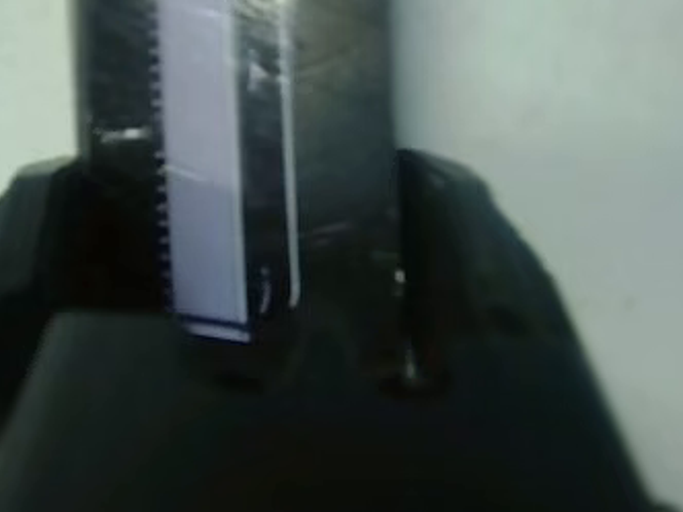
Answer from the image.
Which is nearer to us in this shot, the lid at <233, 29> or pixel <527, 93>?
the lid at <233, 29>
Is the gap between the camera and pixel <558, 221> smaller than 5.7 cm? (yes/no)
no
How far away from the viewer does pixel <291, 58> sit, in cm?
about 9.7 cm
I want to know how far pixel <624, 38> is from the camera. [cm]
about 12.6 cm
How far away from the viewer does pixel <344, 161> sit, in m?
about 0.099 m
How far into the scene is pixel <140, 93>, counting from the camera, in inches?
about 3.9 in
